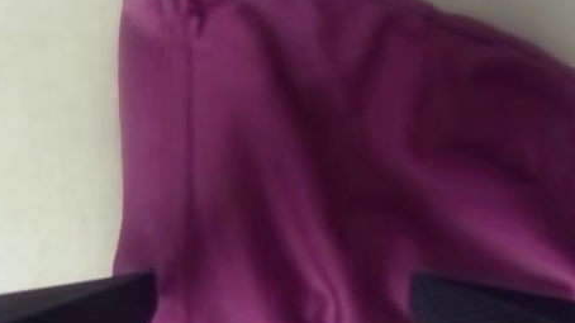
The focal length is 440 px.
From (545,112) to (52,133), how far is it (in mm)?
209

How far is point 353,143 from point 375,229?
0.030 m

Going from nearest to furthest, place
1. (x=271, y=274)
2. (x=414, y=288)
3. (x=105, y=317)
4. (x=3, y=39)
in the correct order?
(x=105, y=317) < (x=414, y=288) < (x=271, y=274) < (x=3, y=39)

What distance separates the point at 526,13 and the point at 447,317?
0.218m

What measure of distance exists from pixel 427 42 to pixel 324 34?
0.043m

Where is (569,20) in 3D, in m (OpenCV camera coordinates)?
(0.190, -0.096, 0.240)

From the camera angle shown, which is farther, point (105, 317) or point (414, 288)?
point (414, 288)

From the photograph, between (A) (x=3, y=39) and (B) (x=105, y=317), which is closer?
(B) (x=105, y=317)

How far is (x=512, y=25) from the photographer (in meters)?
0.219

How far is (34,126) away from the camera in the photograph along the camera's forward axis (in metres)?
0.145

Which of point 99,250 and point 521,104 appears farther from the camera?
point 521,104

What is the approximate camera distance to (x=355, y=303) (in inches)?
4.92

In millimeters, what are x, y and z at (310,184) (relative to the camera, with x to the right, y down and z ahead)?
(7, 7, 133)

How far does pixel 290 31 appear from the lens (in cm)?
14.5

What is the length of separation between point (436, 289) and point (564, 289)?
0.105 meters

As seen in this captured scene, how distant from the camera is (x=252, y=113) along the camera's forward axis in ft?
0.443

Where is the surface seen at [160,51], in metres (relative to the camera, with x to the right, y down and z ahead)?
(-0.042, -0.037, 0.137)

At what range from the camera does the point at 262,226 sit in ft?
0.421

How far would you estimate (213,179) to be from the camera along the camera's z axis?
13.0 centimetres

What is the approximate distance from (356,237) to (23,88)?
0.447 ft

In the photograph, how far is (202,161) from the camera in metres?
0.131

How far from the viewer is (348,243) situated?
0.133 metres

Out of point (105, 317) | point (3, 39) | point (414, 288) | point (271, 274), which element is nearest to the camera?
point (105, 317)
